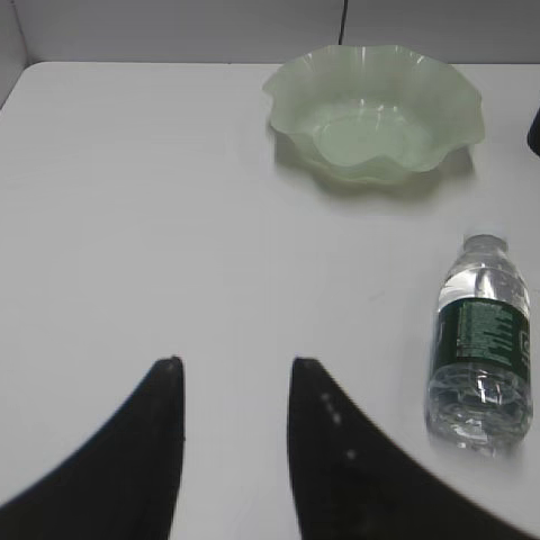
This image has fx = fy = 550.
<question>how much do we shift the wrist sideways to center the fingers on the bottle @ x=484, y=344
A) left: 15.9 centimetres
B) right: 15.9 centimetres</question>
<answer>B</answer>
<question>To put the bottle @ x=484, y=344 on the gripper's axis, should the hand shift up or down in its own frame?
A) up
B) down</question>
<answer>B</answer>
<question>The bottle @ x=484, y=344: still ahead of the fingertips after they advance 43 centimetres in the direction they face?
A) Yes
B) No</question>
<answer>B</answer>
